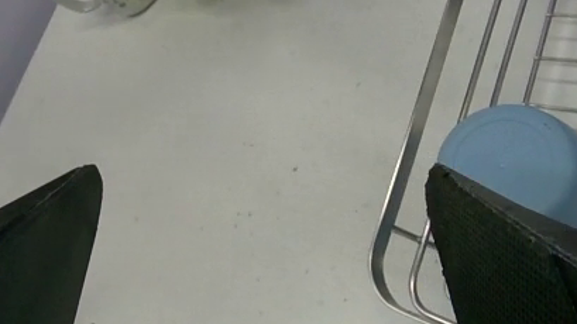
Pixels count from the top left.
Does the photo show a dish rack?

yes

